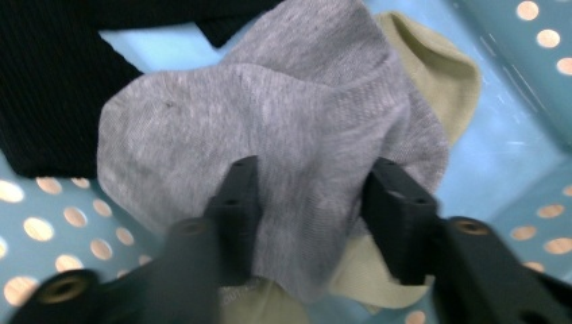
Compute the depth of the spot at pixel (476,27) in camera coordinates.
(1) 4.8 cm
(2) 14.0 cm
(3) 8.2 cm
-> 2
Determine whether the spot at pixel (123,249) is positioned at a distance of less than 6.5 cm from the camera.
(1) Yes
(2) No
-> 2
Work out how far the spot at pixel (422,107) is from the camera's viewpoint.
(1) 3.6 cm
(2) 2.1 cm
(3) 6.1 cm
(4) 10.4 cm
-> 4
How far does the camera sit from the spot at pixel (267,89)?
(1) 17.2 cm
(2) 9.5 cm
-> 2
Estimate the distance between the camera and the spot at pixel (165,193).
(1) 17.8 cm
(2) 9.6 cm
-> 2
